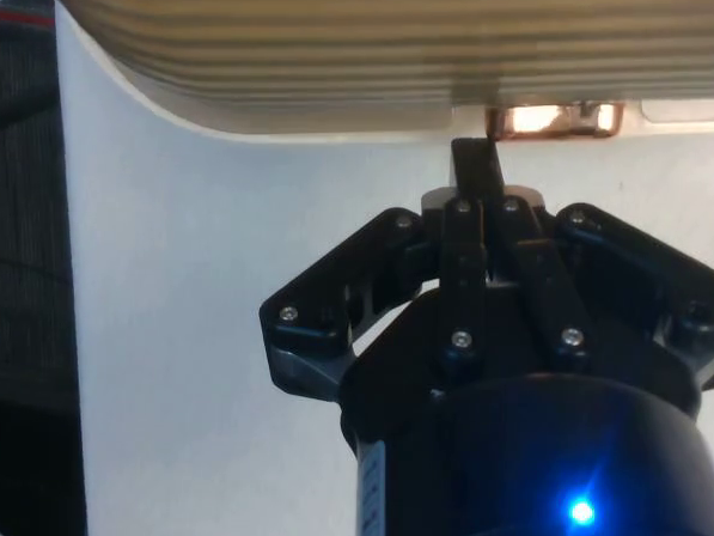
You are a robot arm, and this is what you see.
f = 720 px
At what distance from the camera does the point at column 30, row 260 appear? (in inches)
It's 57.0 in away.

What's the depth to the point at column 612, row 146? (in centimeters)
42.1 cm or so.

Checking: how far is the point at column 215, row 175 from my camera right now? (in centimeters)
Approximately 45.3 cm.

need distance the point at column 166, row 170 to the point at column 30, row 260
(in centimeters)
Around 112.2 cm, point to point.

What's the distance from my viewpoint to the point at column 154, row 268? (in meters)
About 0.483 m from the camera.

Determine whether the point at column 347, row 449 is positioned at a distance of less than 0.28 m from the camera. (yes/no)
no

